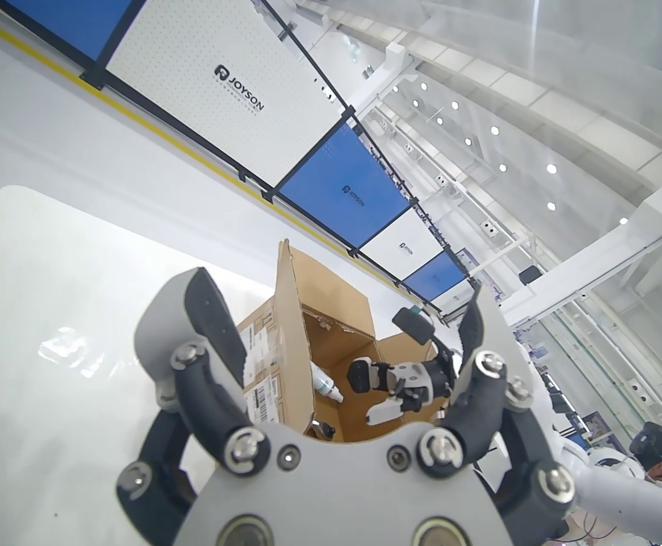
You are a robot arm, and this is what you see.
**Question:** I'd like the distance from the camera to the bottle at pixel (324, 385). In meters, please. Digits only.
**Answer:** 0.57

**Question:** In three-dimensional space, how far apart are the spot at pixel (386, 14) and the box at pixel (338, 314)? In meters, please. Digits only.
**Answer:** 8.25

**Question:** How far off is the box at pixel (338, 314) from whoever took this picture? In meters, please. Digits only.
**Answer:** 0.55

